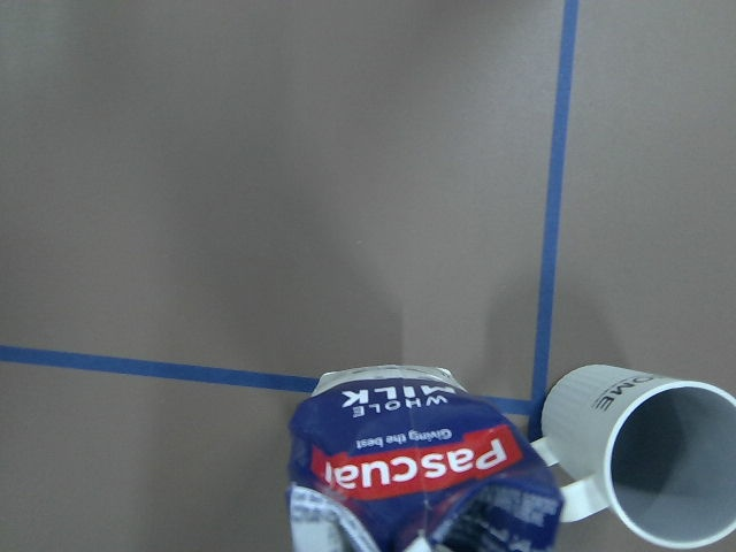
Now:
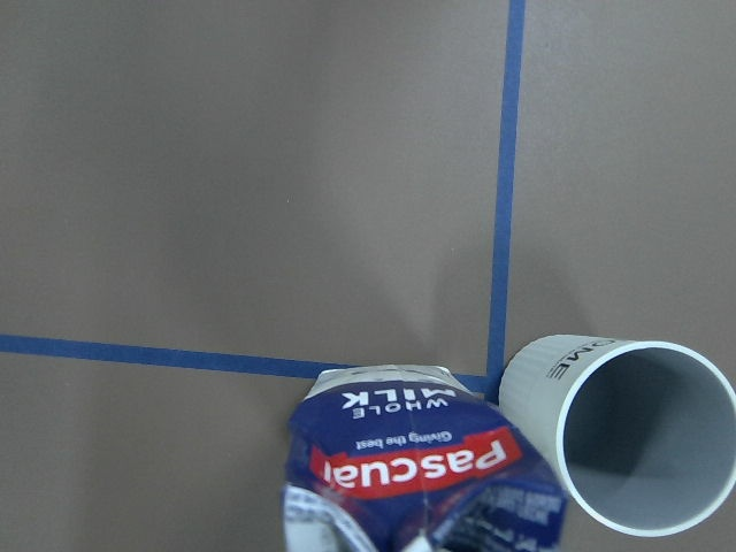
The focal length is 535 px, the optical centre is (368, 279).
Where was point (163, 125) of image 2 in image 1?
[249, 172]
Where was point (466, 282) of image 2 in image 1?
[514, 316]
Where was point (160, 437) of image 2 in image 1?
[242, 449]
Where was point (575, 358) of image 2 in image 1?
[619, 392]
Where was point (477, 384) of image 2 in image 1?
[523, 408]
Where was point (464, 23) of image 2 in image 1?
[517, 83]
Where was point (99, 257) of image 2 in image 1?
[191, 288]
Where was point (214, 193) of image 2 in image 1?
[293, 233]
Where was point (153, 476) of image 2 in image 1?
[235, 484]
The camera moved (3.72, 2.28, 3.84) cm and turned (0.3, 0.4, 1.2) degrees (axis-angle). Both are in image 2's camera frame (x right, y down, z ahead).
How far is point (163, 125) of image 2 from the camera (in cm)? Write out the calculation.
Match in image 1: (249, 172)
Lens distortion: small
Corrected for the turn = (249, 172) rotated by (-0.3, -0.4, -1.2) degrees = (243, 177)
Disparity in x = 243 - 163 = 80 px
Pixels from centre = 243 - 368 = -125 px
Depth = (focal length × move right - pixels from centre × move ahead) / disparity = (535 × 3.72 - (-125) × 3.84) / 80 = (1990.2 - (-480)) / 80 = 2470.2 / 80 = 30.9 cm
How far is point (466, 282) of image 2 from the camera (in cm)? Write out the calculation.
Match in image 1: (514, 316)
Lens distortion: small
Corrected for the turn = (514, 316) rotated by (-0.3, -0.4, -1.2) degrees = (511, 316)
Disparity in x = 511 - 466 = 45 px
Pixels from centre = 511 - 368 = 143 px
Depth = (focal length × move right - pixels from centre × move ahead) / disparity = (535 × 3.72 - 143 × 3.84) / 45 = (1990.2 - 549.12) / 45 = 1441.08 / 45 = 32.0 cm
